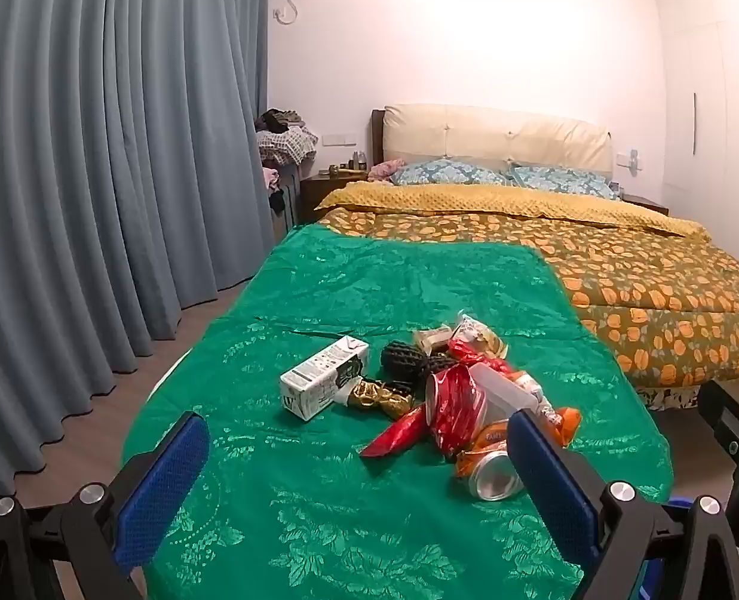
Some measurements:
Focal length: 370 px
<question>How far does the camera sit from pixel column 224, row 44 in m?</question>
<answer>1.55 meters.</answer>
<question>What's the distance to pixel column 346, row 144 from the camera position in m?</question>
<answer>2.58 meters.</answer>
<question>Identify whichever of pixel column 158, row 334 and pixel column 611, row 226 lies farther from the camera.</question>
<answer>Pixel column 158, row 334.</answer>
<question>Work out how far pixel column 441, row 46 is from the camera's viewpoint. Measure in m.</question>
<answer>2.11 meters.</answer>
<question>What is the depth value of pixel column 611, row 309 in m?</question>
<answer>0.67 meters.</answer>
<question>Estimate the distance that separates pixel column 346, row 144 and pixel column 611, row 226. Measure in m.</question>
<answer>1.97 meters.</answer>
